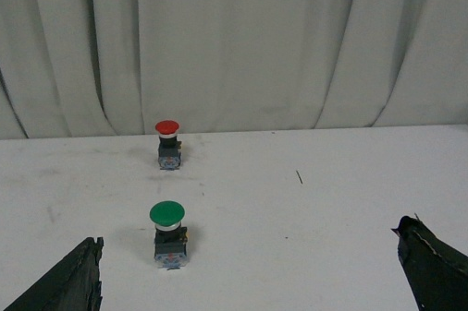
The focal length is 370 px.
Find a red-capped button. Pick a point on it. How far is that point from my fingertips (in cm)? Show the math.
Where the fingertips would meet: at (234, 239), depth ~ 10.0 cm
Red-capped button: at (168, 126), depth ~ 58.0 cm
Forward = object depth - fingertip depth = 58.0 - 10.0 = 48.0 cm
Right of the fingertips ~ -6.5 cm
Down from the fingertips ~ -6.9 cm
Distance = sqrt(forward**2 + right**2 + down**2) = sqrt(48.0**2 + (-6.5)**2 + (-6.9)**2) = 48.9 cm
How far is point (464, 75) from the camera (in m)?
0.661
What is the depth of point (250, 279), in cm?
41.6
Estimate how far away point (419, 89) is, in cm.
67.1
